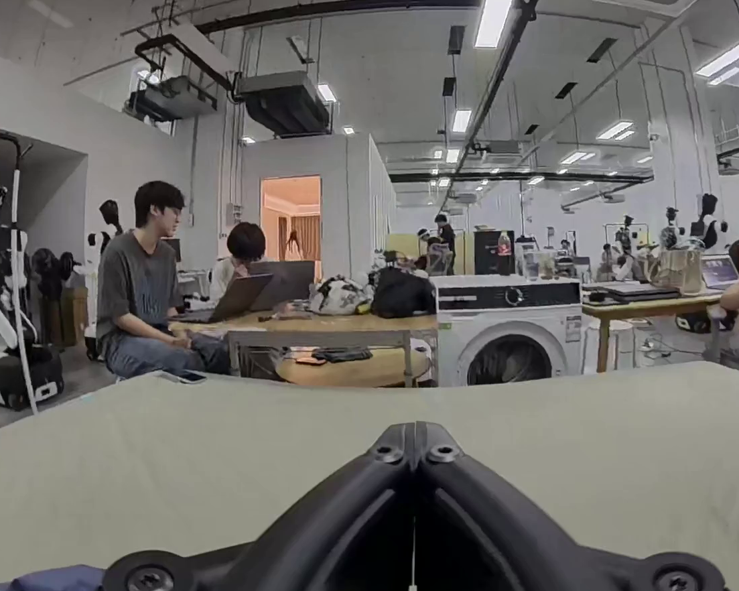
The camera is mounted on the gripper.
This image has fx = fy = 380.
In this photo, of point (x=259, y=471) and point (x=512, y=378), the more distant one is point (x=512, y=378).
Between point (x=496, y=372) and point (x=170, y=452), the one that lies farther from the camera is point (x=496, y=372).
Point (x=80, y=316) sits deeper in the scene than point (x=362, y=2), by 0.5 m.
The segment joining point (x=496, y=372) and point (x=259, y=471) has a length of 1.1 m.
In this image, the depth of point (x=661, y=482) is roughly 0.5 m.
